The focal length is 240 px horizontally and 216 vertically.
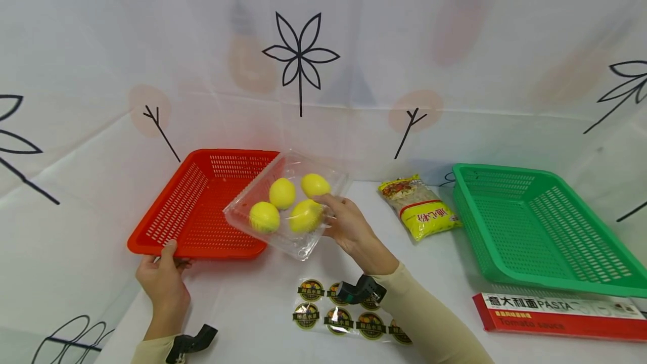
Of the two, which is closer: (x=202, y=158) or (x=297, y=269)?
(x=297, y=269)

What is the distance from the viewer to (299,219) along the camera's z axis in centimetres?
44.0

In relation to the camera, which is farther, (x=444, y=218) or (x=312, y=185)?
(x=444, y=218)

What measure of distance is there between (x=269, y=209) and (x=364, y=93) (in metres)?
0.33

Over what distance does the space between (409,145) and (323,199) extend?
13.25 inches

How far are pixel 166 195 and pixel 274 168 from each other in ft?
0.90

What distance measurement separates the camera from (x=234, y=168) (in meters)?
0.72

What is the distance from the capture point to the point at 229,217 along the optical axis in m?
0.41

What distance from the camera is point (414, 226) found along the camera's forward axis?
0.58 meters

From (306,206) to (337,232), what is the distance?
79 millimetres

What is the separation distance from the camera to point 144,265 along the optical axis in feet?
1.37

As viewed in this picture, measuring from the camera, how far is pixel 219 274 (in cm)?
51.5

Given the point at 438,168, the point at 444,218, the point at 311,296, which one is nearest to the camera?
the point at 311,296

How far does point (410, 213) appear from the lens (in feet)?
1.94

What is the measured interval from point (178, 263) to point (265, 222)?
0.686ft

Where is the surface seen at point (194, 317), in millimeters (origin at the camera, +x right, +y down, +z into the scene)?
(-227, 283, 446)

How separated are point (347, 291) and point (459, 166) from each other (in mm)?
485

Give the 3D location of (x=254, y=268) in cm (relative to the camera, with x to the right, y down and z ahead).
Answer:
(-13.3, 21.3, 52.5)

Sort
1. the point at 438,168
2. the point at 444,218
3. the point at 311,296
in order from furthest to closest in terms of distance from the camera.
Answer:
1. the point at 438,168
2. the point at 444,218
3. the point at 311,296

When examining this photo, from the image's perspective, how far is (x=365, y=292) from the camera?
35.1 centimetres

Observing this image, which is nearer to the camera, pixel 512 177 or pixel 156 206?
pixel 156 206

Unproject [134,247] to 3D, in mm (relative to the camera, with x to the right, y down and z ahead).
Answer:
(-338, 136, 443)

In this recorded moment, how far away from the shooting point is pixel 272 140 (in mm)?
632
